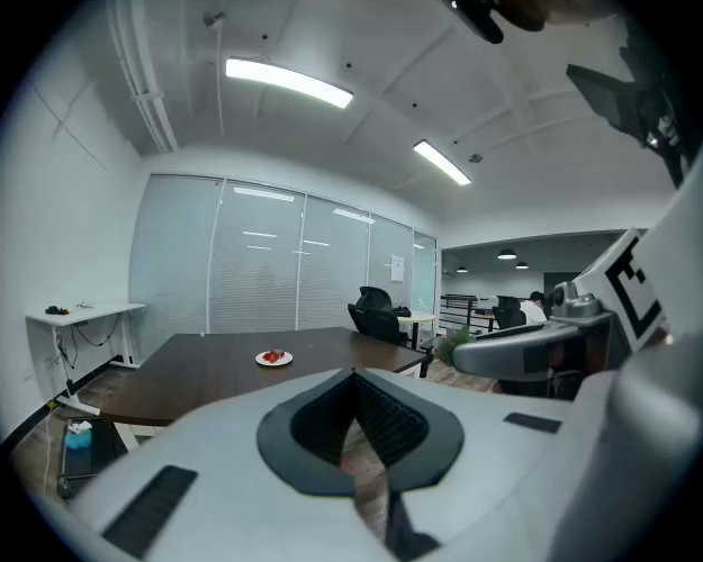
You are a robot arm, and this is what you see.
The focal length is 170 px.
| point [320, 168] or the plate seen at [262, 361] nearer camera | The plate seen at [262, 361]. |
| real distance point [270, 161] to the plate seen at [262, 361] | 2.55 m. |
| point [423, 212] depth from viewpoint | 3.47 m. |
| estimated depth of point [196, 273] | 1.54 m. |
